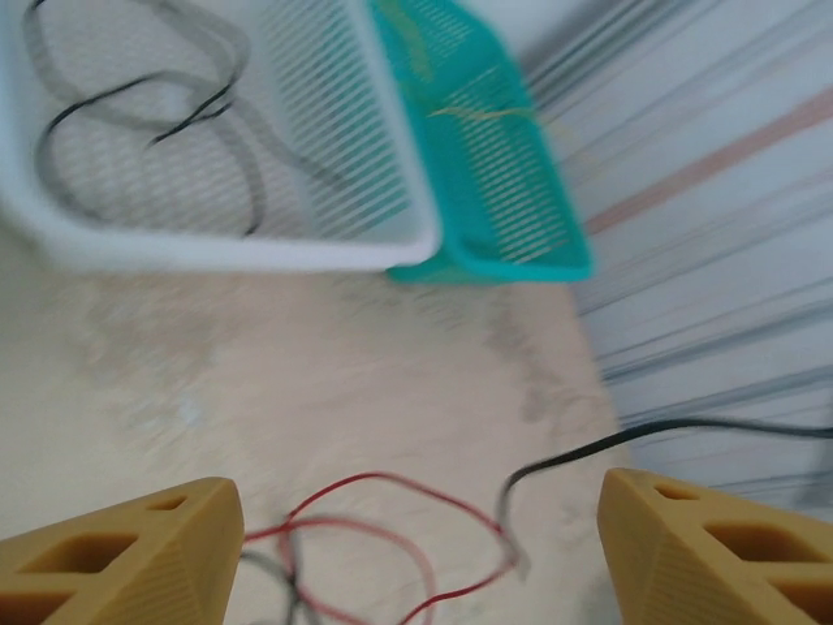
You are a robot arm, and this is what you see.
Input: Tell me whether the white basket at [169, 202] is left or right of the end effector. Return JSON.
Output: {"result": "left"}
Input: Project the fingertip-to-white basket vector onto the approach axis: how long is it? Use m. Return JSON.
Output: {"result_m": 0.272}
